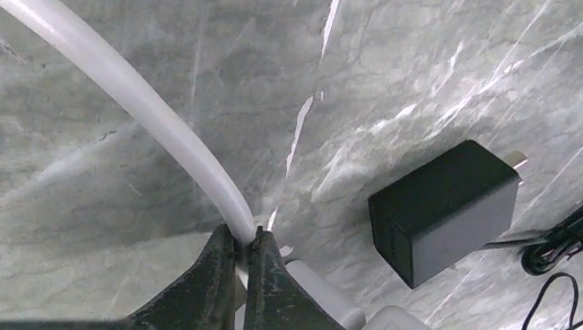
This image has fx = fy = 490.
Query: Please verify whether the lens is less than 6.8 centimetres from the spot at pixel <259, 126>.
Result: no
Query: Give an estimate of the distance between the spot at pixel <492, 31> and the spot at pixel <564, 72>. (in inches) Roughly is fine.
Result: Roughly 2 inches.
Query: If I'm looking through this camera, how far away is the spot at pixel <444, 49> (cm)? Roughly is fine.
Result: Around 16 centimetres.
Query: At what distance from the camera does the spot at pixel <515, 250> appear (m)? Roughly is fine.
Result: I'd say 0.28 metres.
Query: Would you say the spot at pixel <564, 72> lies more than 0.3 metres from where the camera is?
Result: no
